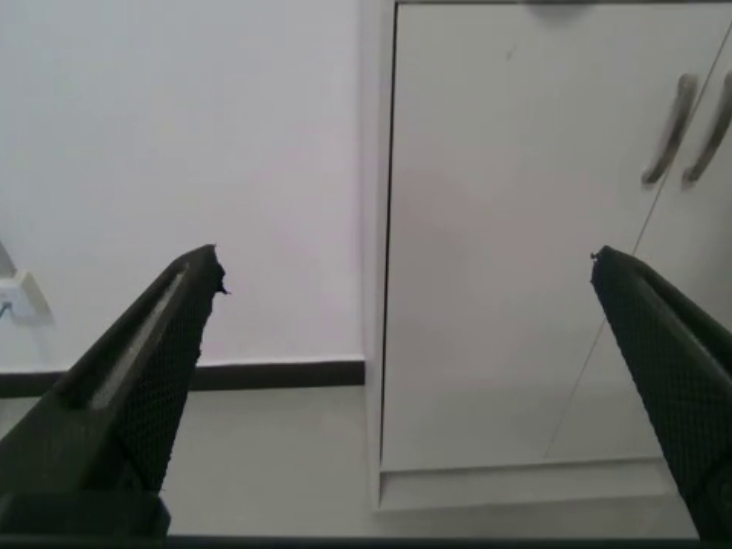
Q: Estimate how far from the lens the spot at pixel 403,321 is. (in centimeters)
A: ~47.7 centimeters
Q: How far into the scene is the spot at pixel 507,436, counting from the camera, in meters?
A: ~0.644 meters
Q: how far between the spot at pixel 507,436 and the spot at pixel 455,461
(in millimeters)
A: ~82 millimeters
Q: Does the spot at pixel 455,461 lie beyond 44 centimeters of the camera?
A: yep
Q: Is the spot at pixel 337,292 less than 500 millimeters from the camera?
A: nope
